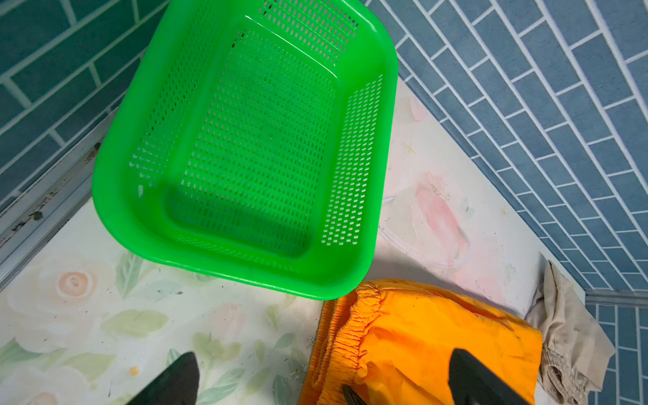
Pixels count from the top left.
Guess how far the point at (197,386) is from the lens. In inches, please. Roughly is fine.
3 inches
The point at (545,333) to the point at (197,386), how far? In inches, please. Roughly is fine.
32 inches
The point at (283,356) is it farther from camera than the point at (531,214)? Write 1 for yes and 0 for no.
0
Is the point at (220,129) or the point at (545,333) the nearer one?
the point at (220,129)
